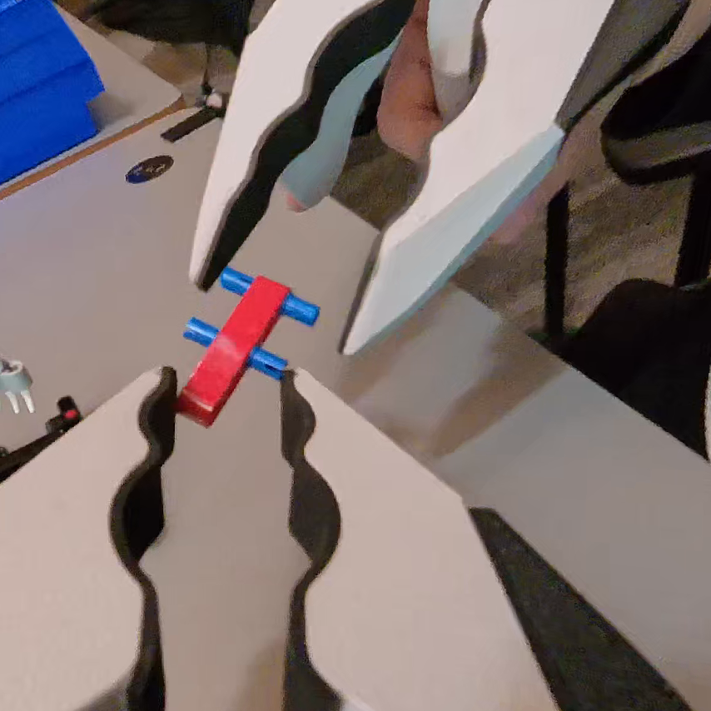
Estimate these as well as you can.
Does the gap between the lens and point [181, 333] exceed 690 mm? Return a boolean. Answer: False
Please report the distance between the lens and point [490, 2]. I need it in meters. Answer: 0.174
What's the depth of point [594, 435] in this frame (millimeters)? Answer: 227
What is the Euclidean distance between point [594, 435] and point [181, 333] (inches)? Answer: 7.1
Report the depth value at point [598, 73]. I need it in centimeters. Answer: 16.5
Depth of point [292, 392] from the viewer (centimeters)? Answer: 12.5
